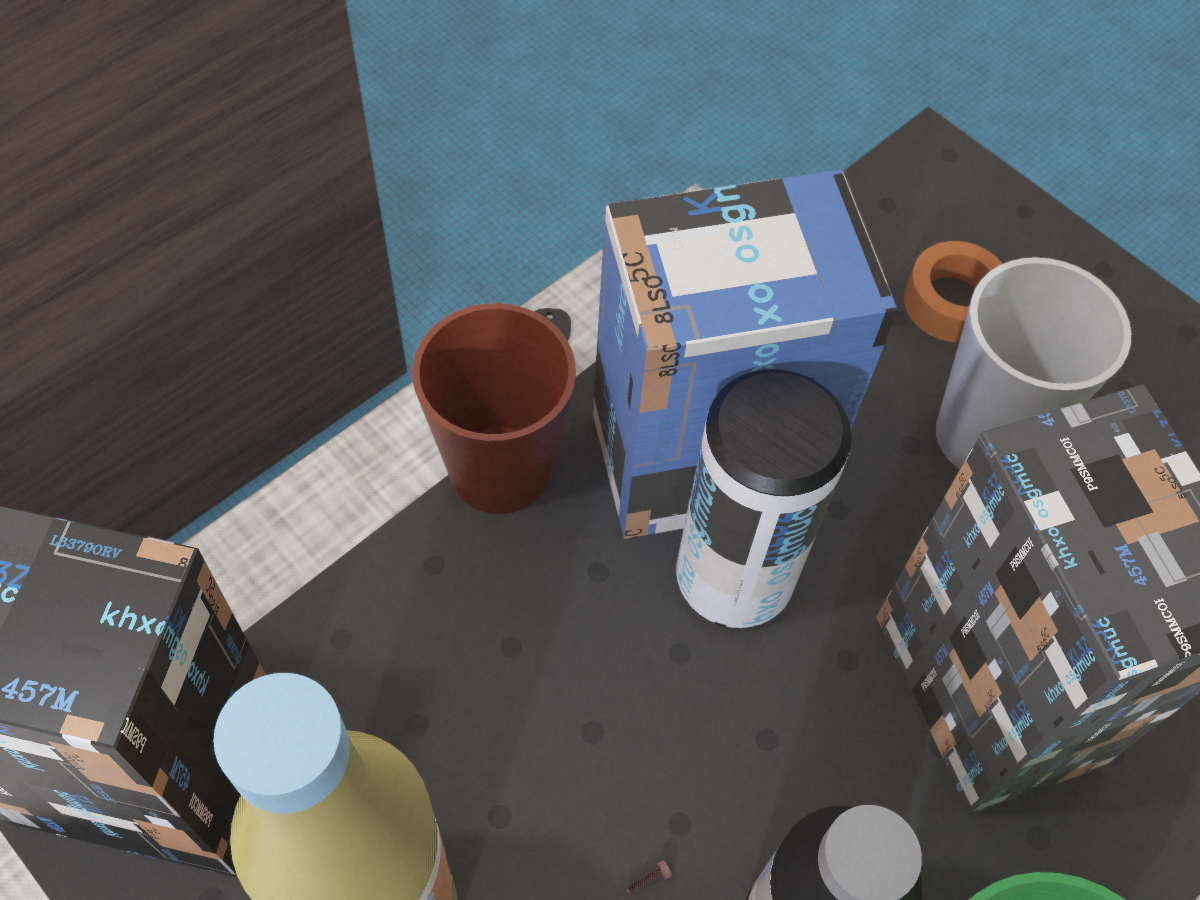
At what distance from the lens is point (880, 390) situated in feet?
2.120

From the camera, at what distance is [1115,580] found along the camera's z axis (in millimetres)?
419

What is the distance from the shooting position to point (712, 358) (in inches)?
18.96

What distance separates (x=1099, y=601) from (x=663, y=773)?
0.206m

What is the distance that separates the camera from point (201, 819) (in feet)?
1.513

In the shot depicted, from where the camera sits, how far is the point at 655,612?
58.5 centimetres

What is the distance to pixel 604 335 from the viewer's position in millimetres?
556

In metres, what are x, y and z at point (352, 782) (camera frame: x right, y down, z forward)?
(-0.064, 0.086, 0.342)

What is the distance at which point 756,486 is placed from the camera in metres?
0.469

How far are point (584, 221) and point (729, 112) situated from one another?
0.782ft

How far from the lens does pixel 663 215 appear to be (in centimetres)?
49.7

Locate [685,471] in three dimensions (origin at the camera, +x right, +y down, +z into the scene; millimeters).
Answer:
(36, 9, 555)

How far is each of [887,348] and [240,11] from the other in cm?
50.2

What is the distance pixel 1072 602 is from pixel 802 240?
164mm

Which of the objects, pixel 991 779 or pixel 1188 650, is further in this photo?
pixel 991 779

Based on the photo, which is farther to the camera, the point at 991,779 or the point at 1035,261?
the point at 1035,261

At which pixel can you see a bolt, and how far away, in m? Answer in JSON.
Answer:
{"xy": [651, 877], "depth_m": 0.524}

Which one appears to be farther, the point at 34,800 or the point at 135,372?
the point at 135,372
